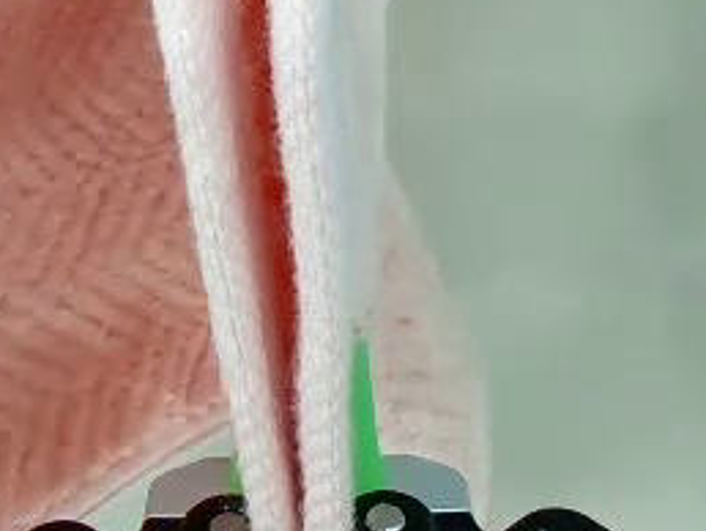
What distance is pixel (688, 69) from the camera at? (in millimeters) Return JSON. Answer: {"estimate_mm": 463}
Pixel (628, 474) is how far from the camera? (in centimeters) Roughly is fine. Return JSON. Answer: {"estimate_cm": 55}
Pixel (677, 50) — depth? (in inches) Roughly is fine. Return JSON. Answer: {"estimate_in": 18}
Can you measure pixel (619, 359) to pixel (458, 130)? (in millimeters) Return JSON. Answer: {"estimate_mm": 153}
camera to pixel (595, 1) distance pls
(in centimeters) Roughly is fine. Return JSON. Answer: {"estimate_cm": 46}
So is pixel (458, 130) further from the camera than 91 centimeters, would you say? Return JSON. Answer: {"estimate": false}
